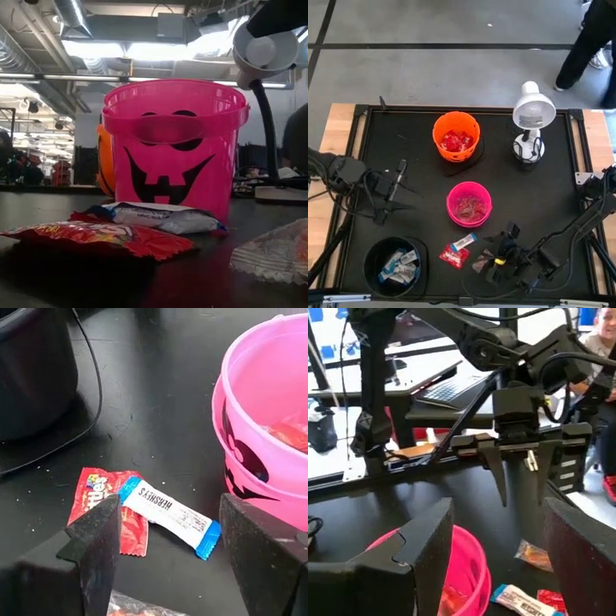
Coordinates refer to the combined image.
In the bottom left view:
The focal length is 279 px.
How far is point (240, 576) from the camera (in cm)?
9.1
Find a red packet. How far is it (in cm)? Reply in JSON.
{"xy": [85, 494], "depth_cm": 26.1}
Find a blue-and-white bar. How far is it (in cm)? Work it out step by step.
Pixel: (172, 516)
Edge pixels: (125, 483), (215, 544)
Size in pixels = √((215 − 125)² + (544 − 483)²) = 109 px
Real size ≈ 9.4 cm
Distance from the camera = focal length × real size ÷ size in pixels = 279 × 9.4 ÷ 109 = 24.1 cm
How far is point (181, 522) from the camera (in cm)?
23.2
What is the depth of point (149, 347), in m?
0.40
